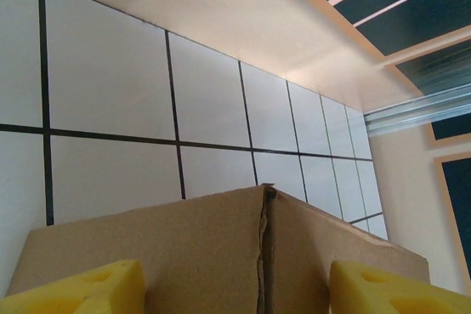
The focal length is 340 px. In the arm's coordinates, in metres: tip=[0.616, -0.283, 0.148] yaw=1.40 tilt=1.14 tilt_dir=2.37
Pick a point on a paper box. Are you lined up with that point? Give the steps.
Paper box: pixel (197, 254)
Going straight down, the gripper lands at: (233, 275)
Offset right in the picture ≈ -0.007 m
Offset up in the picture ≈ 0.006 m
Picture right, in the arm's axes = (cos(yaw), sin(yaw)) = (cos(1.40), sin(1.40)) = (0.170, 0.985)
Picture up, in the arm's axes = (-sin(yaw), cos(yaw)) = (-0.985, 0.170)
Move = offset right × picture right + offset up × picture up = -0.007 × (0.170, 0.985) + 0.006 × (-0.985, 0.170) = (-0.007, -0.006) m
New position = tip + move = (0.616, -0.283) + (-0.007, -0.006) = (0.609, -0.289) m
Distance to move = √((-0.007)² + (-0.006)²) = 0.009 m
Lined up (within 0.02 m)? 0.009 < 0.02, so yes
